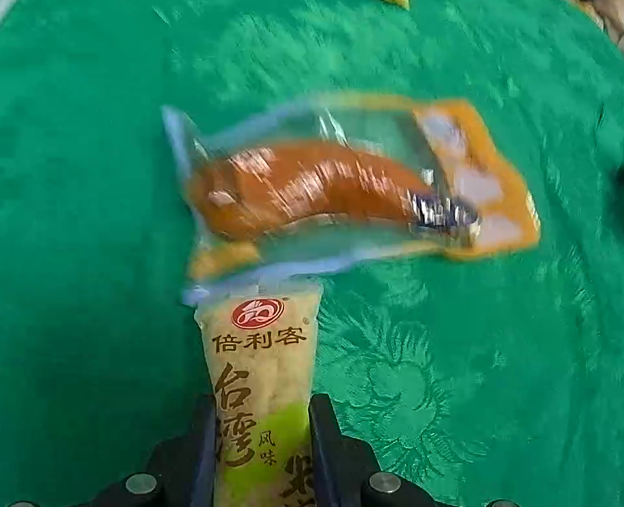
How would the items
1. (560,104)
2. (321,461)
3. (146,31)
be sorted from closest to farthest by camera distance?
(321,461) < (146,31) < (560,104)

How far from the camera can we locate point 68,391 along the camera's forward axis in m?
0.12

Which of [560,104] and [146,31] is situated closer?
[146,31]

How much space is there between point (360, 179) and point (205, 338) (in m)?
0.09

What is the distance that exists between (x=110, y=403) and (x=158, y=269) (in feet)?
0.18

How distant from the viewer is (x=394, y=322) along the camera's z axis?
15.8 centimetres

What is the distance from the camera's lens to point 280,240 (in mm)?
162

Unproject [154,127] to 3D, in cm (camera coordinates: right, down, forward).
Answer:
(-7.4, -6.3, 17.9)

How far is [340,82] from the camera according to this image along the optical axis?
220 millimetres

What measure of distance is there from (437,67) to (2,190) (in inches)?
10.80

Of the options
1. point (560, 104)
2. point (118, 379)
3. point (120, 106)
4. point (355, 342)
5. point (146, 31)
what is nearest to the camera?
point (118, 379)

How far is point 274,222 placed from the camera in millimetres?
156

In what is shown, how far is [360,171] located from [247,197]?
49mm

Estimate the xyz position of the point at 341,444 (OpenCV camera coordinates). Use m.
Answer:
(0.008, 0.045, 0.088)

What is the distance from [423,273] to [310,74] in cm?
13.0

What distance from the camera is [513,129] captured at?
241 mm

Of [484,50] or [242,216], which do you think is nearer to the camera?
[242,216]

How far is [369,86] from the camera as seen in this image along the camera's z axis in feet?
0.73

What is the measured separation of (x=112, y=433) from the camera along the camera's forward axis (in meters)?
0.12

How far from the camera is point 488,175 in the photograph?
0.20 m

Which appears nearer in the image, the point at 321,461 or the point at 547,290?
the point at 321,461

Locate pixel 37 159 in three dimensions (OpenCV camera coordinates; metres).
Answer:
(-0.130, -0.050, 0.159)

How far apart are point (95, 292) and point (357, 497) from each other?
119mm
